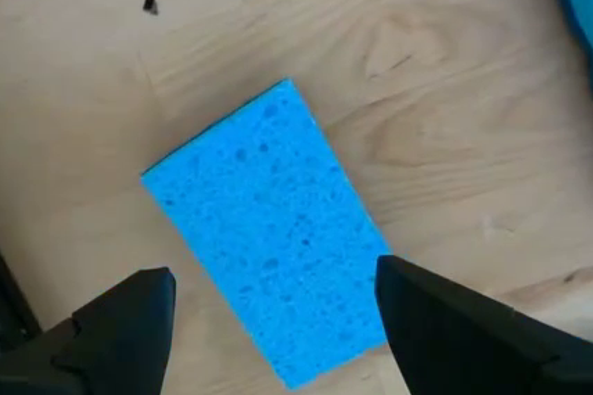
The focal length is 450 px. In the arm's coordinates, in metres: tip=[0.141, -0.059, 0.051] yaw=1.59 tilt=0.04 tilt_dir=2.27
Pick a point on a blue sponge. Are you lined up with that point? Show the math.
Blue sponge: pixel (252, 191)
Spot straight below the gripper: (255, 199)
Gap right in the picture ≈ -0.001 m
Gap up in the picture ≈ 0.003 m
Picture right, in the arm's axes = (cos(yaw), sin(yaw)) = (cos(1.59), sin(1.59)) = (-0.019, 1.000)
Picture up, in the arm's axes = (-sin(yaw), cos(yaw)) = (-1.000, -0.019)
Move = gap right × picture right + gap up × picture up = -0.001 × (-0.019, 1.000) + 0.003 × (-1.000, -0.019) = (-0.003, -0.001) m
Goal = tip + move = (0.141, -0.059) + (-0.003, -0.001) = (0.138, -0.060) m
Length of the move = √((-0.003)² + (-0.001)²) = 0.003 m
Lined up (within 0.02 m)? 0.003 < 0.02, so yes
